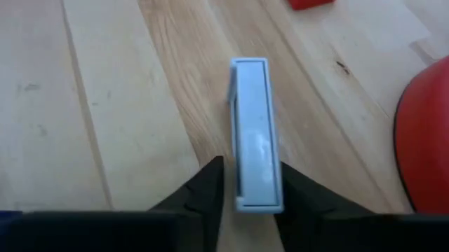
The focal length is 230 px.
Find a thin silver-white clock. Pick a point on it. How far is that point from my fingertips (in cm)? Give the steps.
Where the fingertips would meet: pixel (247, 166), depth: about 10.9 cm
Thin silver-white clock: pixel (250, 133), depth: about 8.3 cm
Ahead = object depth - fingertip depth = 8.3 - 10.9 = -2.6 cm
Right of the fingertips: about -0.1 cm
Down from the fingertips: about -1.6 cm
Distance = sqrt(ahead^2 + right^2 + down^2) = sqrt((-2.6)^2 + (-0.1)^2 + (-1.6)^2) = 3.1 cm
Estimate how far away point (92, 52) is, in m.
0.133
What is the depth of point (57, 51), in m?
0.132
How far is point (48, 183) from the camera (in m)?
0.106
